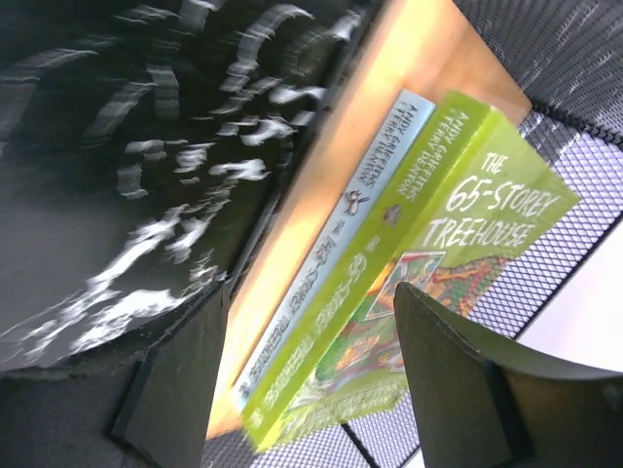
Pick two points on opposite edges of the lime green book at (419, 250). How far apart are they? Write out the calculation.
Physical size ≈ 20.2 cm
Edges: (251, 437), (521, 138)
Apparent size = sqrt((521 - 251)^2 + (437 - 138)^2) = 403 px
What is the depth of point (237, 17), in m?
0.125
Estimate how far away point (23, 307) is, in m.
0.143
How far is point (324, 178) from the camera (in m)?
0.177
